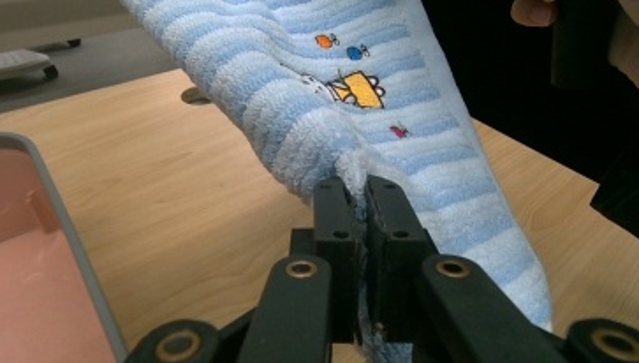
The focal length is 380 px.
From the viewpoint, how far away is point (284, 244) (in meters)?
0.311

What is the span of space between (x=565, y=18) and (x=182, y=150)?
1.111 ft

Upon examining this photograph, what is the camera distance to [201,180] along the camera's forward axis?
36.2 centimetres

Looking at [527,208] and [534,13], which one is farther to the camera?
[527,208]

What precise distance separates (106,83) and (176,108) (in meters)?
1.409

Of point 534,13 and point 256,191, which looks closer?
point 534,13

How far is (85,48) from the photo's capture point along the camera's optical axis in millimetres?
1847

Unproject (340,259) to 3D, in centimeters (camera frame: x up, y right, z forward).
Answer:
(-1.6, 0.4, 7.7)

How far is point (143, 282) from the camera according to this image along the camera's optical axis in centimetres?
27.7

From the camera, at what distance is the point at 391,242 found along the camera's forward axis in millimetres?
76

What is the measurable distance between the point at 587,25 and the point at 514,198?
0.211 meters

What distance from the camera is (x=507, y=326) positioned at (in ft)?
0.182

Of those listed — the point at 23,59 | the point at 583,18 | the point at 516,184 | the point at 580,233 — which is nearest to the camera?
the point at 583,18

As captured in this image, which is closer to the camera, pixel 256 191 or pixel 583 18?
pixel 583 18

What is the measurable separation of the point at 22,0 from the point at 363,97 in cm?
136.3

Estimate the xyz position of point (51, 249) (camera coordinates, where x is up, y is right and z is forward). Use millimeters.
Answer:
(-52, -205, 287)

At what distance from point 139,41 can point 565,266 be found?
213.6 centimetres

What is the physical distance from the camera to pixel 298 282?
6.5 centimetres

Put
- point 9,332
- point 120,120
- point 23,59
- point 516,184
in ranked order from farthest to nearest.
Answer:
point 23,59 > point 120,120 > point 516,184 > point 9,332

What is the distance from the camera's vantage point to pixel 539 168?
410 mm

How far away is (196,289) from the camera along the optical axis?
27.5 centimetres

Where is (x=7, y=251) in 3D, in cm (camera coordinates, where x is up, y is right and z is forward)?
(-5.3, -23.6, 28.3)
